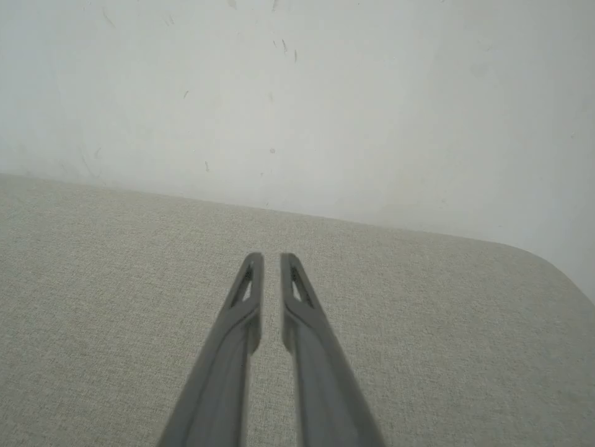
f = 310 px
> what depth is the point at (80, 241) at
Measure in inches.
about 12.5 inches
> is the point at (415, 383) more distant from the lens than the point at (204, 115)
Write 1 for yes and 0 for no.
0
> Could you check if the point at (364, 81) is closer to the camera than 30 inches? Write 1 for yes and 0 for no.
1
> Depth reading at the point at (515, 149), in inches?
about 19.9 inches
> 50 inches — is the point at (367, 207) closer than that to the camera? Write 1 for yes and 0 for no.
1
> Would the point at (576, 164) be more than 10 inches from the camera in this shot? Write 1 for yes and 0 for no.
1
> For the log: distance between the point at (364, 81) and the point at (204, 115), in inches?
about 10.6 inches
